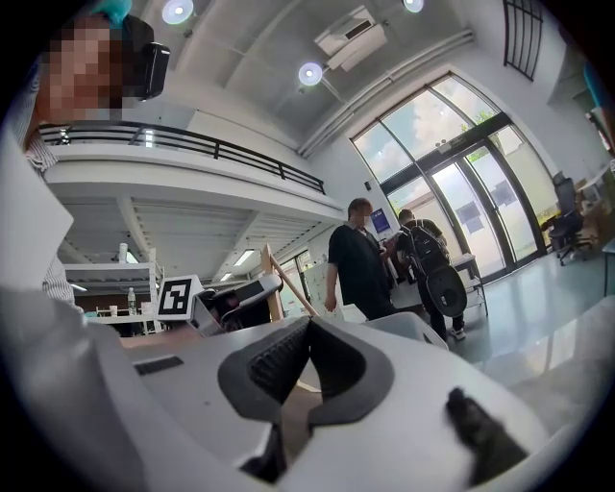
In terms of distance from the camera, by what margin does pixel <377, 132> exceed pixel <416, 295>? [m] The depth gap between pixel <416, 295> and the farther pixel <377, 132> is 0.72 m.
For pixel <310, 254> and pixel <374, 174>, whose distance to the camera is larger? Depth comparison of pixel <310, 254> and pixel <374, 174>: the farther is pixel <310, 254>.
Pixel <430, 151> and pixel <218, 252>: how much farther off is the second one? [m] From the viewpoint, pixel <218, 252> is farther than pixel <430, 151> by approximately 1.38 m.
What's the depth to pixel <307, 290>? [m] The camera is separated from pixel <307, 290> by 4.63 m.
